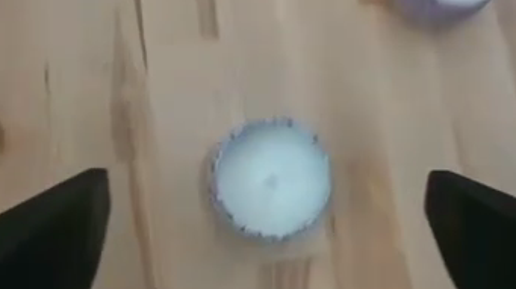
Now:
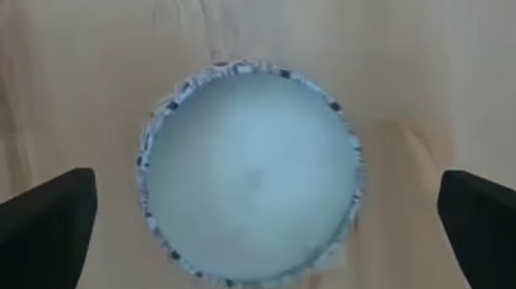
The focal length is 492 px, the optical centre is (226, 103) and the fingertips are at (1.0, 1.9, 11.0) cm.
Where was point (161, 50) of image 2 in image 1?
[218, 117]
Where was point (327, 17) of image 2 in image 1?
[314, 103]
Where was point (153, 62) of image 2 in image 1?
[214, 123]
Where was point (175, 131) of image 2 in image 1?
[230, 153]
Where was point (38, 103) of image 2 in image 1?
[149, 142]
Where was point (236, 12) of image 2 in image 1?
[262, 99]
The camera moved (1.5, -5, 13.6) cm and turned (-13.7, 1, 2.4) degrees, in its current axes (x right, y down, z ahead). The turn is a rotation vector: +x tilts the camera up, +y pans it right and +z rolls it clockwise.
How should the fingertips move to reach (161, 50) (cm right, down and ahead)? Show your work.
In image 1: (218, 117)
Lens distortion: small
Without the rotation = (218, 117) rotated by (13.7, -1, -2.4) degrees = (207, -2)
Parallax in y = -2 - 50 = -52 px
Pixels from centre = -2 - 103 = -105 px
Depth = (focal length × move down - pixels from centre × move ahead) / parallax = (492 × (-5) - (-105) × 13.6) / (-52) = (-2460 - (-1428)) / (-52) = -1032 / (-52) = 19.8 cm
Right of the camera = (x - centre x) × depth / focal length = (161 - 226) × 19.8 / 492 = -2.6 cm
Down from the camera = (y - centre y) × depth / focal length = (50 - 103) × 19.8 / 492 = -2.1 cm
Offset = (right, down, depth) - fingertips = (-2.6, -2.1, 19.8) - (1.0, 1.9, 11.0) = (-3.6, -4.0, 8.8) cm
Between the fingers? no
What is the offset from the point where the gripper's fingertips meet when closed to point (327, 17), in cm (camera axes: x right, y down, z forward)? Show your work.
In image 1: (314, 103)
Lens distortion: small
Without the rotation = (314, 103) rotated by (13.7, -1, -2.4) degrees = (305, -20)
Parallax in y = -20 - 17 = -37 px
Pixels from centre = -20 - 103 = -123 px
Depth = (focal length × move down - pixels from centre × move ahead) / parallax = (492 × (-5) - (-123) × 13.6) / (-37) = (-2460 - (-1672.8)) / (-37) = -787.2 / (-37) = 21.3 cm
Right of the camera = (x - centre x) × depth / focal length = (327 - 226) × 21.3 / 492 = 4.4 cm
Down from the camera = (y - centre y) × depth / focal length = (17 - 103) × 21.3 / 492 = -3.7 cm
Offset = (right, down, depth) - fingertips = (4.4, -3.7, 21.3) - (1.0, 1.9, 11.0) = (3.4, -5.6, 10.3) cm
Between the fingers? no
